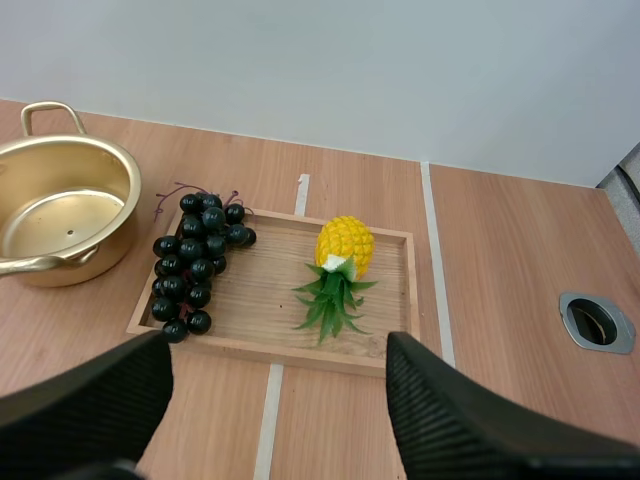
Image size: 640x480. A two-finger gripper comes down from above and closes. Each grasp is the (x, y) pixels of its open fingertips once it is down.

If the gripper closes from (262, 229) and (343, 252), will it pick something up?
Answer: No

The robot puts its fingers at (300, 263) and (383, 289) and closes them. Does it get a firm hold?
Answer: Yes

